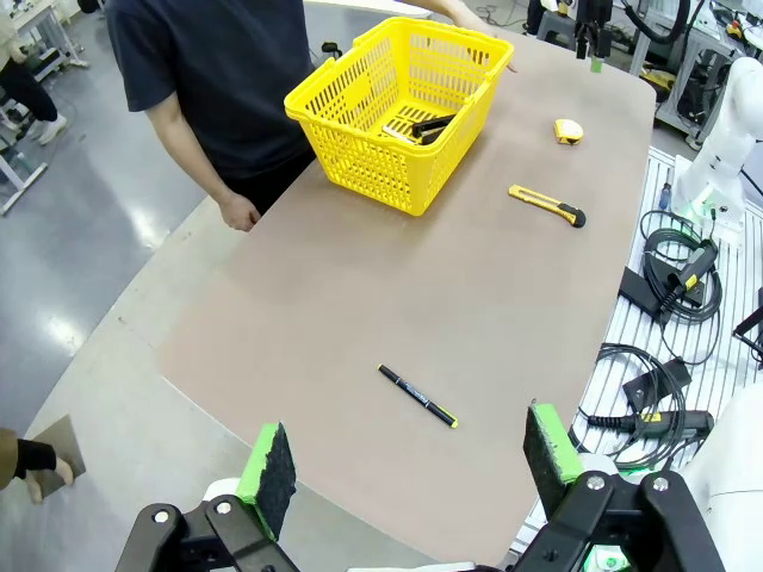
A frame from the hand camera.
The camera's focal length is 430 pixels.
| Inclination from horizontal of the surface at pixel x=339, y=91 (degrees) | 78 |
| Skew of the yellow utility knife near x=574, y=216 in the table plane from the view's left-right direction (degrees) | 34 |
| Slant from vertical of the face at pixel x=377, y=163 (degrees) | 8 |
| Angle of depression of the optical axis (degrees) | 60 |
